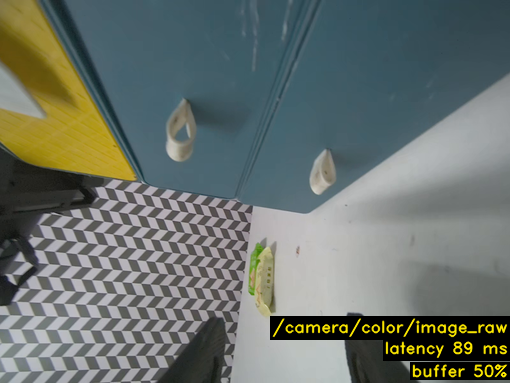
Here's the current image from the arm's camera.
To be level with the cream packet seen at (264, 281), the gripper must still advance 13.2cm.
